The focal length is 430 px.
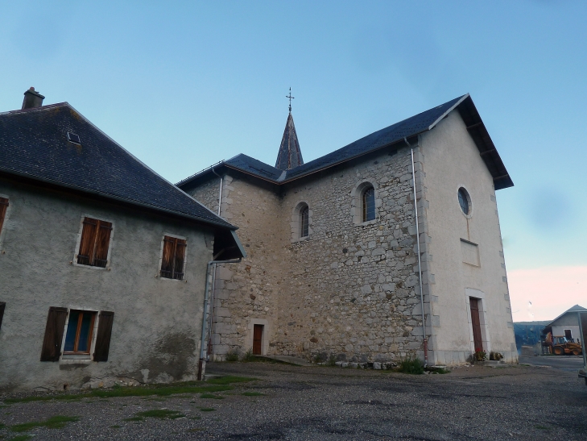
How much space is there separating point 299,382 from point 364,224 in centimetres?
614

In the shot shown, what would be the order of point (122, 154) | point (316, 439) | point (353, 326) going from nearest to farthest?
point (316, 439)
point (122, 154)
point (353, 326)

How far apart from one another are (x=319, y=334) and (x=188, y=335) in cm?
589

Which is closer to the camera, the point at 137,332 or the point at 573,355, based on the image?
the point at 137,332

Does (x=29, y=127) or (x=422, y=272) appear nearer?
(x=29, y=127)

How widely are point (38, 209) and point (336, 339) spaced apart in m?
9.11

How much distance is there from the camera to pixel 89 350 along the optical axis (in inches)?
301

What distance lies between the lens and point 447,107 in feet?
46.0

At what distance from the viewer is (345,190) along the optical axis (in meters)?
14.5

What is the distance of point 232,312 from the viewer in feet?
46.3

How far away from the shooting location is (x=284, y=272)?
15.8m

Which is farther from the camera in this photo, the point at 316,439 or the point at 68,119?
the point at 68,119

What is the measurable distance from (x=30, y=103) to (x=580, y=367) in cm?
1851

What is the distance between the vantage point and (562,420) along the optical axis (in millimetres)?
5047

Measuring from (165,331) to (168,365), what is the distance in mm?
669

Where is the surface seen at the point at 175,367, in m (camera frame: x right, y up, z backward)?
(-2.40, -2.98, -8.64)

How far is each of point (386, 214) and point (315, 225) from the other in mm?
3056

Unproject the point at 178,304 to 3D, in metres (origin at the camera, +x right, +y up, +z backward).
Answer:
(-2.42, -1.76, -8.93)

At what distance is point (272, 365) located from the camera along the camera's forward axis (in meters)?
13.0

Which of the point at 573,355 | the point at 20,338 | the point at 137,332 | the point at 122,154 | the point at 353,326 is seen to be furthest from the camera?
the point at 573,355

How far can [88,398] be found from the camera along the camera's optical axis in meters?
6.39

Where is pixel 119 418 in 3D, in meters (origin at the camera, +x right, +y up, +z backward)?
(-1.99, -2.26, -4.87)

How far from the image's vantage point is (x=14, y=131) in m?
8.08
